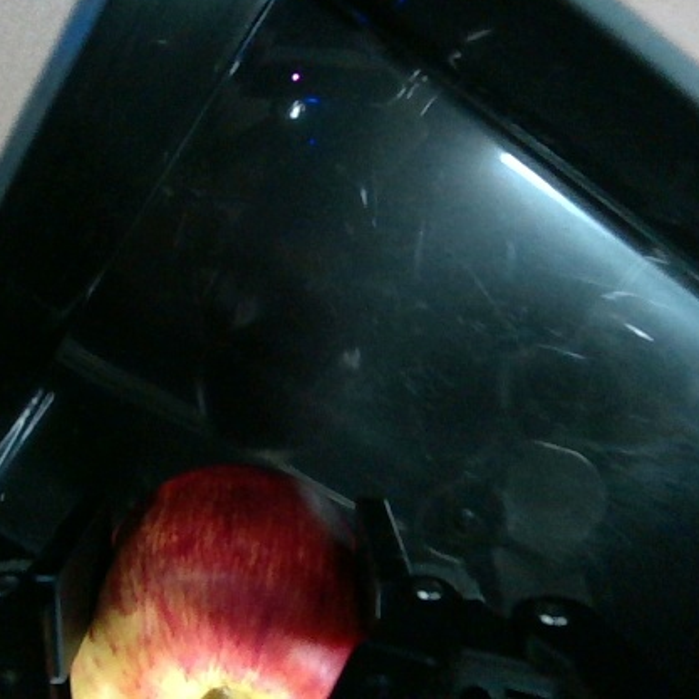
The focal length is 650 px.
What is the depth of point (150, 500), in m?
0.143
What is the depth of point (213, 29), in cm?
16.5
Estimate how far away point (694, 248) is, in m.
0.177
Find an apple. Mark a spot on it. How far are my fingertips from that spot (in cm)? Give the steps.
Where the fingertips would meet: at (231, 549), depth ≈ 16.4 cm
Apple: at (227, 599), depth ≈ 12.2 cm
Forward = object depth - fingertip depth = 12.2 - 16.4 = -4.2 cm
Right of the fingertips ≈ 0.2 cm
Down from the fingertips ≈ -0.7 cm
Distance = √(forward² + right² + down²) = √((-4.2)² + 0.2² + (-0.7)²) = 4.3 cm
